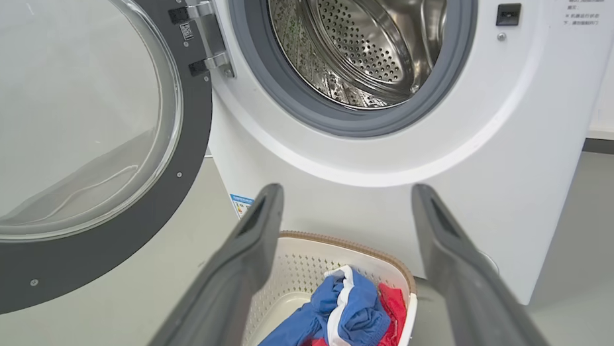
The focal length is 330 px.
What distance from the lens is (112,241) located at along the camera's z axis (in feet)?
1.57

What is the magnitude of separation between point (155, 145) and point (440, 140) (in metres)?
0.41

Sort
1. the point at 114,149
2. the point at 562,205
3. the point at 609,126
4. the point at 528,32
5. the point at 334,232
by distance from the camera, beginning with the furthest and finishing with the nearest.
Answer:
1. the point at 609,126
2. the point at 334,232
3. the point at 114,149
4. the point at 562,205
5. the point at 528,32

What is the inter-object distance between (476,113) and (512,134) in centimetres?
5.0

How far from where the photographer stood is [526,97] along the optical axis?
1.101ft

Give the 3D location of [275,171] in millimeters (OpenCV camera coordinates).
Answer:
(-58, -4, 616)

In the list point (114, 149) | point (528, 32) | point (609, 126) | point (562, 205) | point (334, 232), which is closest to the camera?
point (528, 32)

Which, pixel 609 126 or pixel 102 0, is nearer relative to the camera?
pixel 102 0

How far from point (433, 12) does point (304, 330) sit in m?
0.67

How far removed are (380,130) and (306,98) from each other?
14.3 centimetres

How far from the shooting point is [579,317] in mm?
500

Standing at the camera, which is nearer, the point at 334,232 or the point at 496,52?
the point at 496,52

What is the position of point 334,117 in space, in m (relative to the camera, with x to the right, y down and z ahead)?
(0.043, -0.089, 0.516)

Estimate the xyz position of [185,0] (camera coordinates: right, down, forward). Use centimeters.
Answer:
(-17.1, -24.4, 47.8)

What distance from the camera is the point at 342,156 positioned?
537 mm

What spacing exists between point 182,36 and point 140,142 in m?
0.16

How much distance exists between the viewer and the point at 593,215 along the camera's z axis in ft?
2.18

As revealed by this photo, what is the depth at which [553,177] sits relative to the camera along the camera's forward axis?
0.37m

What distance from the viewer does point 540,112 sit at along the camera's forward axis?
0.34 m

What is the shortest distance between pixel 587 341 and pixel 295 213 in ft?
1.80

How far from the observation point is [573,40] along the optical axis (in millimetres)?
286

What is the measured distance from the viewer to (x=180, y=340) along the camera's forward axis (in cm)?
6.4

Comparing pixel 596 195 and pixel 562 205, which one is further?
pixel 596 195
